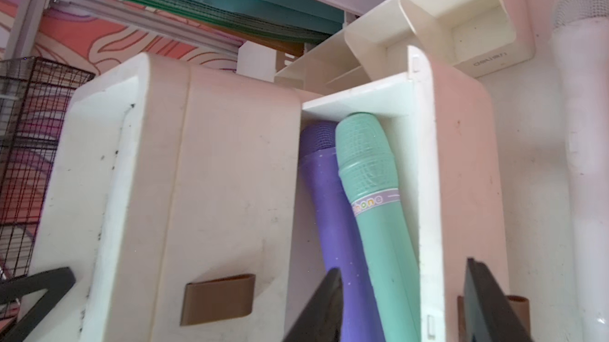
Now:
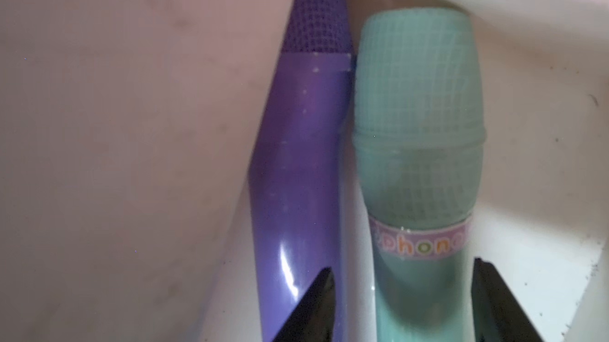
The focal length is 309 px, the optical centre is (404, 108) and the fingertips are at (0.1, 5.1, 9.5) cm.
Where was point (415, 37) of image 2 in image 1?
[344, 128]
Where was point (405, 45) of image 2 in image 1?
[342, 132]
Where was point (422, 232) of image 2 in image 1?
[360, 198]
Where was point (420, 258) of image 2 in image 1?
[364, 210]
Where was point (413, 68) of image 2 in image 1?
[340, 139]
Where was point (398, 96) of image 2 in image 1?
[343, 151]
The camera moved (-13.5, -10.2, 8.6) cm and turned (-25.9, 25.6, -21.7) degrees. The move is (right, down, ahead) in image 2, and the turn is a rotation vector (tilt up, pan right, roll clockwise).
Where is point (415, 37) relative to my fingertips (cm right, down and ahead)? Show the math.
In image 1: (344, 128)
Lens distortion: small
With the camera's turn undone = (344, 128) rotated by (25.9, -25.6, 21.7) degrees = (187, -97)
Parallax in x = 187 - 415 = -228 px
Pixels from centre = 187 - 404 = -217 px
Depth = (focal length * move right - pixels from centre * move ahead) / parallax = (309 * (-13.5) - (-217) * 8.6) / (-228) = (-4171.5 - (-1866.2)) / (-228) = -2305.3 / (-228) = 10.1 cm
Right of the camera = (x - centre x) * depth / focal length = (415 - 404) * 10.1 / 309 = 0.4 cm
Down from the camera = (y - centre y) * depth / focal length = (37 - 108) * 10.1 / 309 = -2.3 cm
Offset = (right, down, depth) - fingertips = (0.4, -2.3, 10.1) - (0.1, 5.1, 9.5) = (0.3, -7.4, 0.6) cm
If I closed now, would that point be between the fingertips? no
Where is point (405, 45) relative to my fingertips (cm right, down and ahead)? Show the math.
In image 1: (342, 132)
Lens distortion: small
With the camera's turn undone = (342, 132) rotated by (25.9, -25.6, 21.7) degrees = (182, -93)
Parallax in x = 182 - 405 = -223 px
Pixels from centre = 182 - 404 = -222 px
Depth = (focal length * move right - pixels from centre * move ahead) / parallax = (309 * (-13.5) - (-222) * 8.6) / (-223) = (-4171.5 - (-1909.2)) / (-223) = -2262.3 / (-223) = 10.1 cm
Right of the camera: about 0.0 cm
Down from the camera: about -1.9 cm
Offset = (right, down, depth) - fingertips = (0.0, -1.9, 10.1) - (0.1, 5.1, 9.5) = (-0.1, -7.0, 0.6) cm
If I closed now, would that point be between the fingertips? no
